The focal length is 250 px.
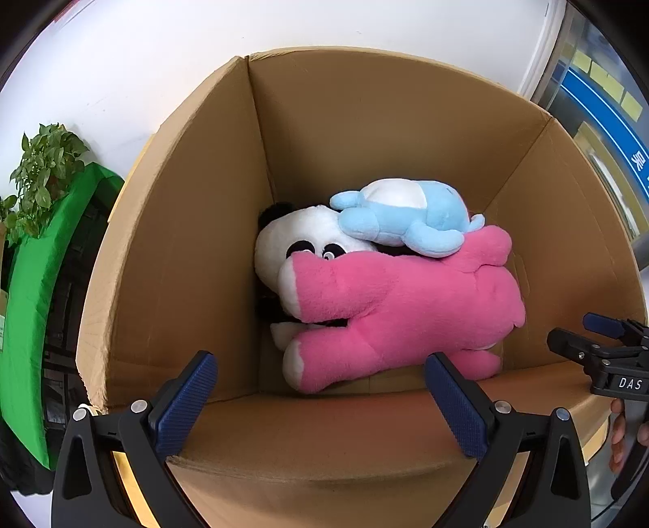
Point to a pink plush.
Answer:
[398,309]

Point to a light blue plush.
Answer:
(406, 215)

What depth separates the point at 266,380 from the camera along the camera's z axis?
1.042 ft

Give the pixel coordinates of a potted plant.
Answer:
[41, 179]

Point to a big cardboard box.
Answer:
(365, 122)

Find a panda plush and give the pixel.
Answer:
(300,240)

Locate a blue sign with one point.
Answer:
[604,122]
